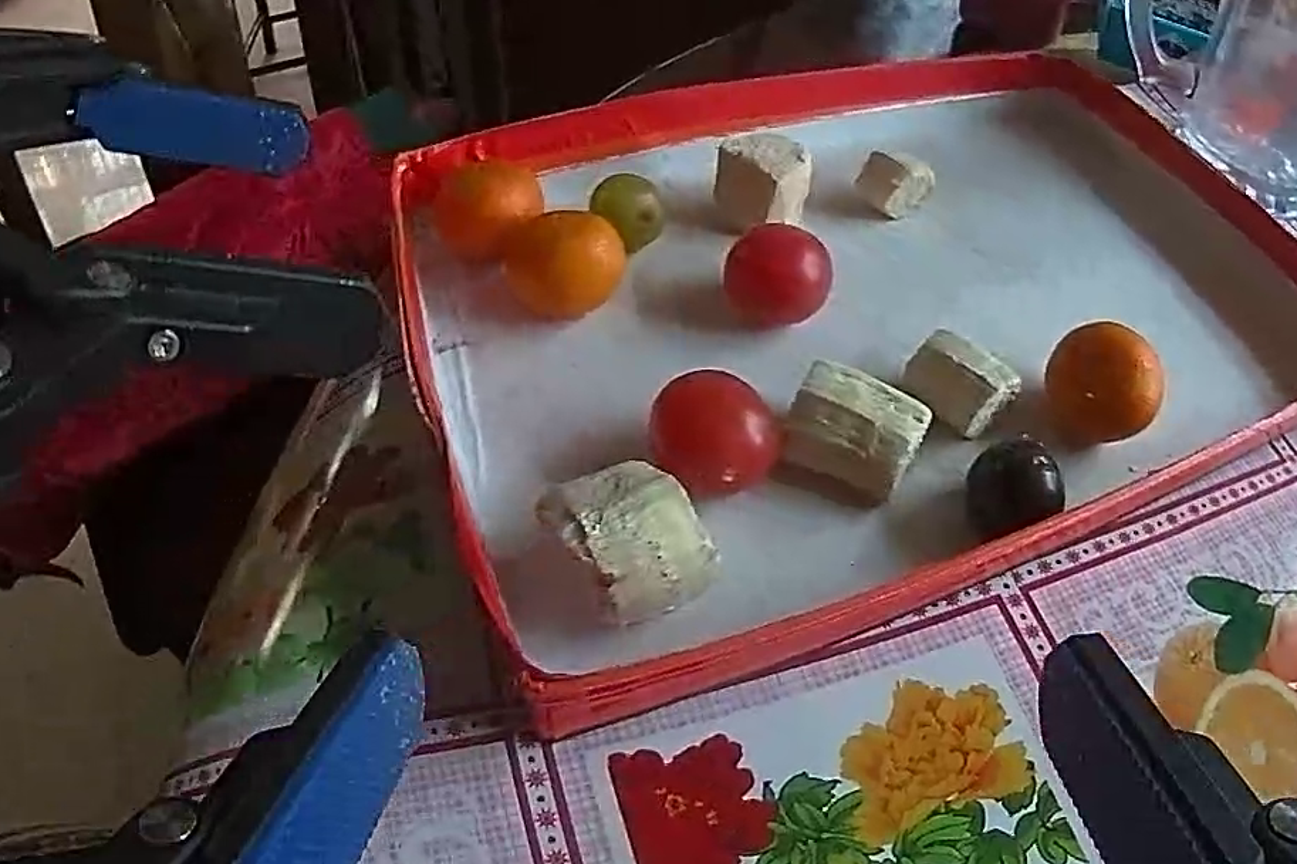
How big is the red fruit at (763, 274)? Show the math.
Physical span ≈ 3.2 cm
Opposite edges: (723, 274), (831, 274)
Span in the image = 831 - 723 = 108 px
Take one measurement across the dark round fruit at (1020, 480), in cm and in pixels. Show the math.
Physical span ≈ 2.5 cm
Opposite edges: (966, 503), (1058, 465)
Span in the image = √((1058 - 966)² + (503 - 465)²) = 100 px
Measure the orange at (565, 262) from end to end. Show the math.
Physical span ≈ 3.5 cm
Opposite edges: (510, 285), (621, 241)
Span in the image = √((621 - 510)² + (285 - 241)²) = 119 px
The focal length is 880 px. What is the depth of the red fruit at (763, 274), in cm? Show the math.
Depth = focal length × physical span / span in the image = 880 × 3.2 / 108 = 26.1 cm
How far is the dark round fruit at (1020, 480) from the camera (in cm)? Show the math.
Depth = focal length × physical span / span in the image = 880 × 2.5 / 100 = 22.0 cm
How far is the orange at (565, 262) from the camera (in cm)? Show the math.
Depth = focal length × physical span / span in the image = 880 × 3.5 / 119 = 25.9 cm
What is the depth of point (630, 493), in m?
0.184
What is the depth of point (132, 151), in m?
0.163
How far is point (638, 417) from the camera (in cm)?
24.1
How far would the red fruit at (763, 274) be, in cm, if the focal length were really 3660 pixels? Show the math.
Depth = focal length × physical span / span in the image = 3660 × 3.2 / 108 = 108.4 cm
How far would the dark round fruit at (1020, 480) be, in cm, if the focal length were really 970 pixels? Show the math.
Depth = focal length × physical span / span in the image = 970 × 2.5 / 100 = 24.2 cm
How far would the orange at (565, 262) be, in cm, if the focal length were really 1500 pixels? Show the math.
Depth = focal length × physical span / span in the image = 1500 × 3.5 / 119 = 44.1 cm
